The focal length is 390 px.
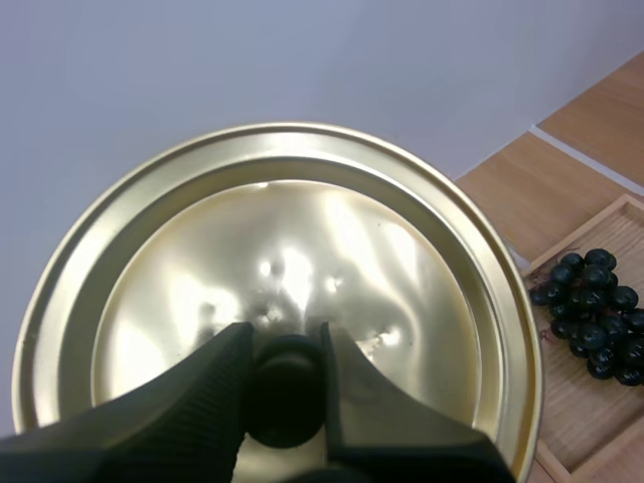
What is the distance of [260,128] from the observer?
13.8cm

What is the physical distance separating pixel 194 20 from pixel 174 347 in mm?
196

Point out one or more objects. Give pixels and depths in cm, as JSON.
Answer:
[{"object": "dark knob", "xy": [284, 393], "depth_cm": 11.0}, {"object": "lid", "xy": [301, 231], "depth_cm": 14.6}]

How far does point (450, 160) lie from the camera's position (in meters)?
0.48

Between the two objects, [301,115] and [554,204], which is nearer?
[301,115]

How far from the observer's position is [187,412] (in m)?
0.07

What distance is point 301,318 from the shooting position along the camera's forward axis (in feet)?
0.46

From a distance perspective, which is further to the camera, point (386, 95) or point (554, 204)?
point (554, 204)

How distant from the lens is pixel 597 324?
1.076 feet

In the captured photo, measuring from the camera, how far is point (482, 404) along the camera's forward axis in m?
0.14

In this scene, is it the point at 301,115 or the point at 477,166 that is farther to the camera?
the point at 477,166

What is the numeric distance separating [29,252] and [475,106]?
0.44 m

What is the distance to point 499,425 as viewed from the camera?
0.13 m

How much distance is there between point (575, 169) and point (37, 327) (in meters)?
0.55

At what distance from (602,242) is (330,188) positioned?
0.40 meters

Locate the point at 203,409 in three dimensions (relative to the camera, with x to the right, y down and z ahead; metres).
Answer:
(-0.026, 0.035, 0.082)

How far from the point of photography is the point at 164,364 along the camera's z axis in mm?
138

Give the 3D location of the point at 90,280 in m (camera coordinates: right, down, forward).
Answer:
(-0.082, 0.014, 0.133)
